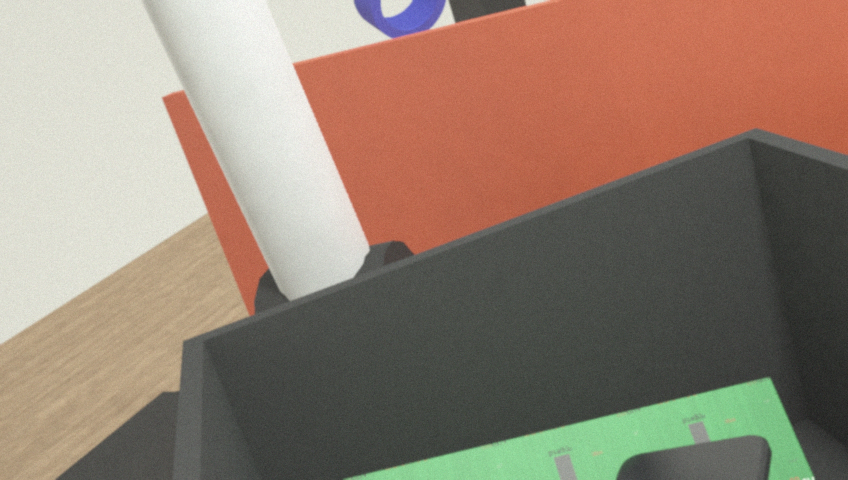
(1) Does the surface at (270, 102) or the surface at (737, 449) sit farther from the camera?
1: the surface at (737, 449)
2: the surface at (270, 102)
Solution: 2: the surface at (270, 102)
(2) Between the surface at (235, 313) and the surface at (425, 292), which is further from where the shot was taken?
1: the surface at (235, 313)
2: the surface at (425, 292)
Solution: 1: the surface at (235, 313)
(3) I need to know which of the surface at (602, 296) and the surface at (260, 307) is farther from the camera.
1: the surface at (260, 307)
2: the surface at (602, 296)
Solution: 1: the surface at (260, 307)
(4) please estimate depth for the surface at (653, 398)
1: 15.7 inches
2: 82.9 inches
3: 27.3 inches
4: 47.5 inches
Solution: 3: 27.3 inches
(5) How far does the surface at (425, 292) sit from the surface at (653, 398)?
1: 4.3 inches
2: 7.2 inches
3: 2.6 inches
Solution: 2: 7.2 inches
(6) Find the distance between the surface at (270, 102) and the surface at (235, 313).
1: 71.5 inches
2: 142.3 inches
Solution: 2: 142.3 inches
